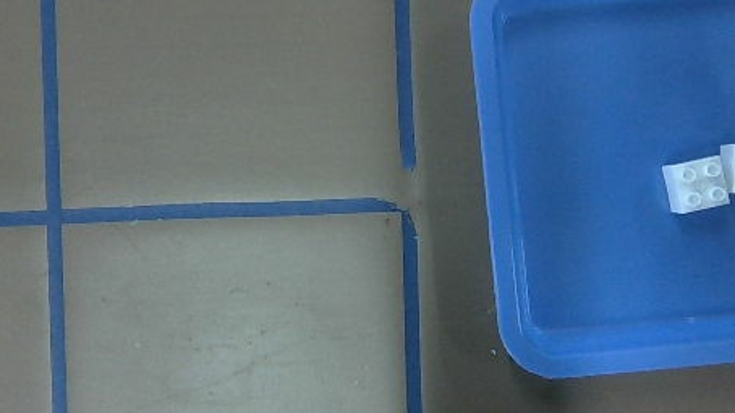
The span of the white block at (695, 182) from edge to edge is 3.6 centimeters.
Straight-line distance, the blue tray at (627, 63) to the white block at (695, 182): 9.1 centimeters.
